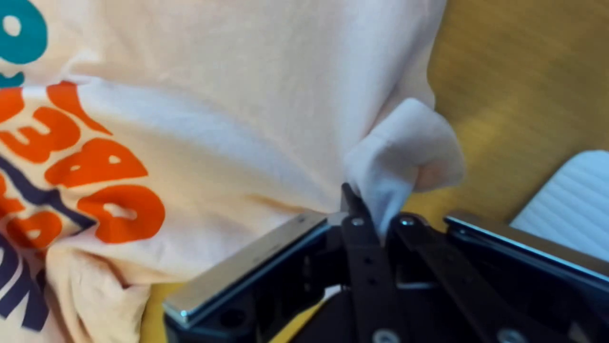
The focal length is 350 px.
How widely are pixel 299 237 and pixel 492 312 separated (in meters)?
0.059

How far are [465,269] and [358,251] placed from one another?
0.028 meters

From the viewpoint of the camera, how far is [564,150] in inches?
7.76

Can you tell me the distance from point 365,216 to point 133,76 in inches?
6.00

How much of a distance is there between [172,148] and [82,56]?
0.070m

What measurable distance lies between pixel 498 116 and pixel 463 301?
14.4cm

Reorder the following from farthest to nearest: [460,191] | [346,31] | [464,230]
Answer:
[460,191]
[346,31]
[464,230]

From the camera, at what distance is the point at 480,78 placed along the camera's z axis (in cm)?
18.3

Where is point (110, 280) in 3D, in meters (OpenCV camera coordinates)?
(-0.133, 0.073, 0.238)

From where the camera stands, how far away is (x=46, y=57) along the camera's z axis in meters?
0.197

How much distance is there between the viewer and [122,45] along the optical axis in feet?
0.620

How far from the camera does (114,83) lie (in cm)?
19.6

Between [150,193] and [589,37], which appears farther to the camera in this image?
[150,193]

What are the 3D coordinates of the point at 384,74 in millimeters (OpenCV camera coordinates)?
(38, -49, 171)

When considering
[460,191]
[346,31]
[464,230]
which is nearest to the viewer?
[464,230]

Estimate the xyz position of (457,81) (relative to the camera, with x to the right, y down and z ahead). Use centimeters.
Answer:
(8.0, -4.8, 18.4)

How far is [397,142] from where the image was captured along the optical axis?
147 mm

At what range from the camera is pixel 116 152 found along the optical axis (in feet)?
0.689

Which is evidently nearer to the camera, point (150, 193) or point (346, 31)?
point (346, 31)

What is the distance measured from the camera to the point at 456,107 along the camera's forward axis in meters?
0.189

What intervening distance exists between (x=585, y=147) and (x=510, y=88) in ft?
0.190

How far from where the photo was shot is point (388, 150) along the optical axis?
0.146 meters

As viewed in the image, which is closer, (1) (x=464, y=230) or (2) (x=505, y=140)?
(1) (x=464, y=230)
